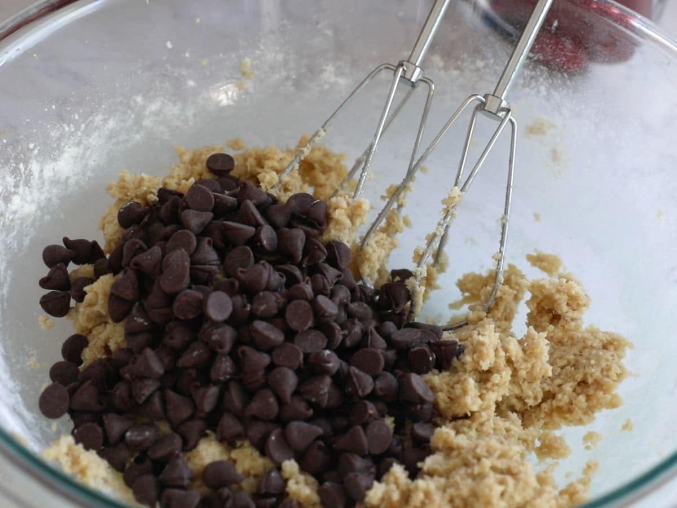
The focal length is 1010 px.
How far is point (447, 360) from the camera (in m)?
0.285
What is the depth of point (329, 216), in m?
0.308
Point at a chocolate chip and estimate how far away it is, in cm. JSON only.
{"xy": [220, 474], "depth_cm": 25.6}
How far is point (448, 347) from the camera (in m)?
0.284
